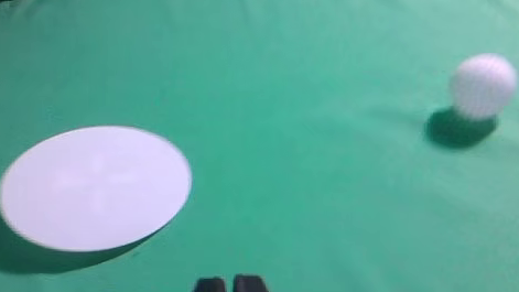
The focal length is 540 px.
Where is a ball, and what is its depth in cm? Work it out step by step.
Position in the image: (484, 83)
Opposite edges: (484, 54), (484, 119)
Size in the image = 119 - 54 = 65 px
Actual size ≈ 4.2 cm
Distance = focal length · actual size / size in the image = 540 · 4.2 / 65 = 34.9 cm
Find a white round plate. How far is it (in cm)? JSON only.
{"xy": [93, 188], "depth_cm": 34.7}
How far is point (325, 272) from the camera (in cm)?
28.6
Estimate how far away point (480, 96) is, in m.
0.35
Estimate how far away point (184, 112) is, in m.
0.42
